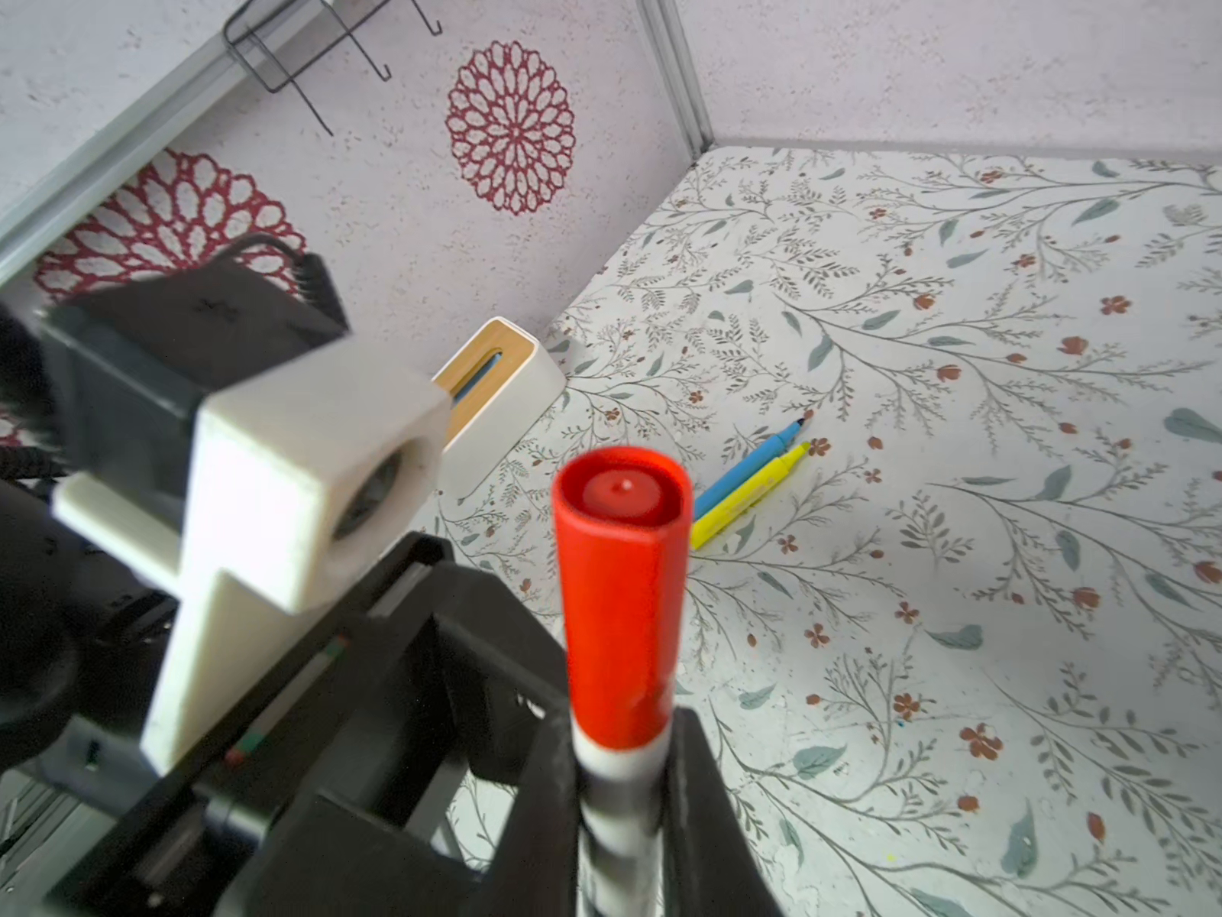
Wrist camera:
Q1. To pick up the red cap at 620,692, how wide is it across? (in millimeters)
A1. It measures about 14 millimeters.

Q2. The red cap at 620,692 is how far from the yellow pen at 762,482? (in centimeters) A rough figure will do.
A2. It's about 34 centimeters.

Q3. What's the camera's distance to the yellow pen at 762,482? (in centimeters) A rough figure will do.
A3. The depth is 39 centimeters.

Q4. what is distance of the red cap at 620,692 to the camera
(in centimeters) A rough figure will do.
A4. It's 7 centimeters away.

